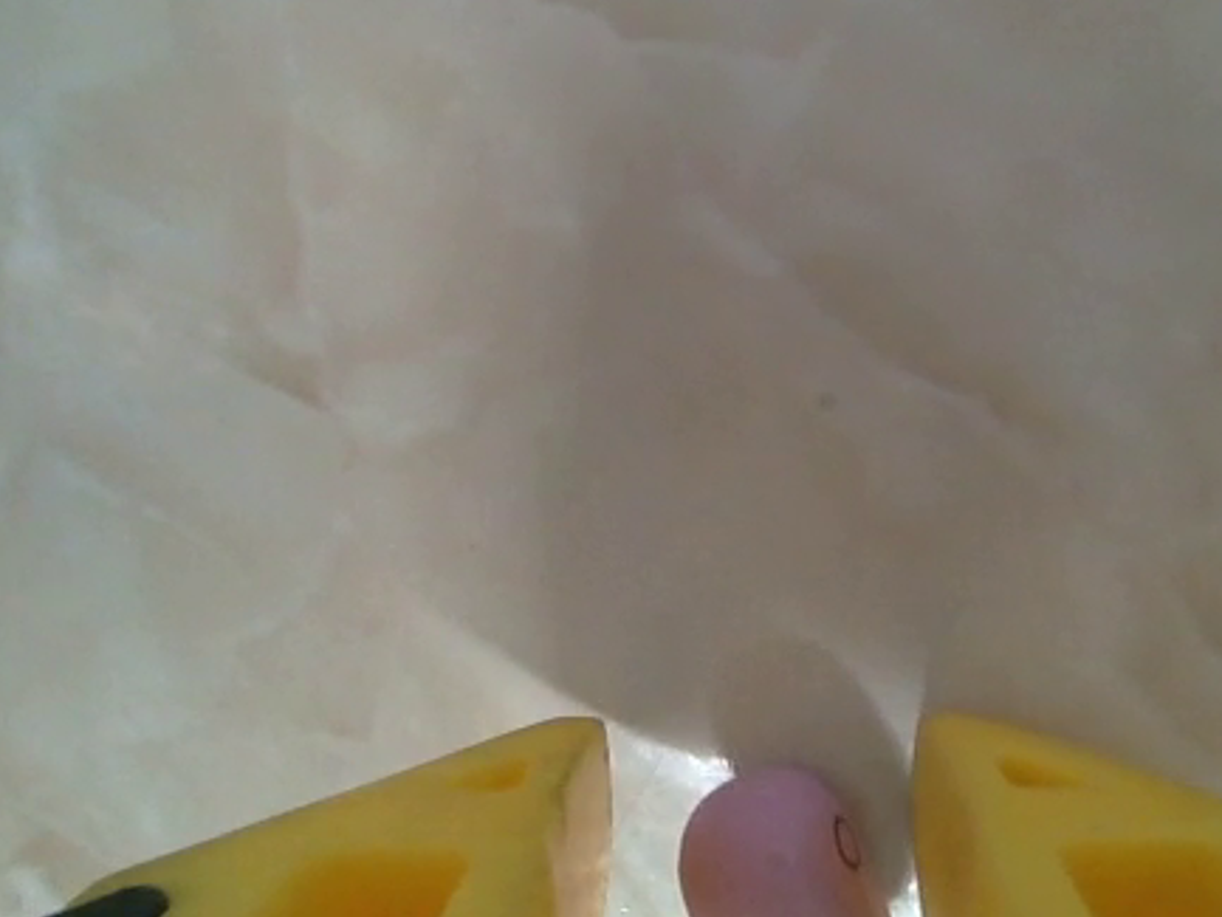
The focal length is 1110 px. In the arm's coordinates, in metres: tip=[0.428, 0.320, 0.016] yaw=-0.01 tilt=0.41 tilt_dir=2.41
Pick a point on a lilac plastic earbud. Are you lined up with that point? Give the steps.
Lilac plastic earbud: at (785, 904)
Where the gripper would land: (764, 772)
Gap right in the image: about 0.004 m
Gap up in the image: about -0.005 m
Image right, in the arm's axes = (cos(yaw), sin(yaw)) = (cos(-0.01), sin(-0.01)) = (1.000, -0.010)
Image up, in the arm's axes = (-sin(yaw), cos(yaw)) = (0.010, 1.000)
Move = gap right * image right + gap up * image up = 0.004 * (1.000, -0.010) + (-0.005) * (0.010, 1.000) = (0.004, -0.005) m
New position = tip + move = (0.428, 0.320) + (0.004, -0.005) = (0.432, 0.315) m
Distance to move = sqrt(0.004^2 + (-0.005)^2) = 0.006 m
Lined up (within 0.02 m)? 0.006 < 0.02, so yes
